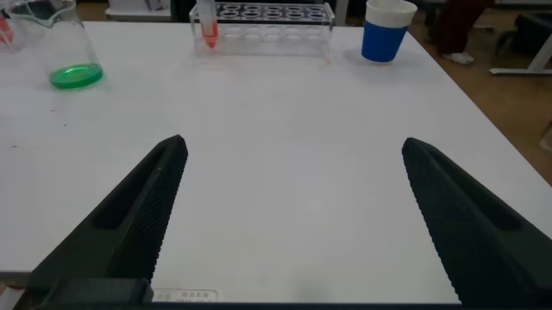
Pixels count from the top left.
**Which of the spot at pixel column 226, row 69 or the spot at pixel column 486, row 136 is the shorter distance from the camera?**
the spot at pixel column 486, row 136

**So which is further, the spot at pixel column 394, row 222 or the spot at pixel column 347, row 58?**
the spot at pixel column 347, row 58

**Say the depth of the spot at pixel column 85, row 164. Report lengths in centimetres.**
30.9 cm

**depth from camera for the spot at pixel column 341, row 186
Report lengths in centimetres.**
29.2 cm

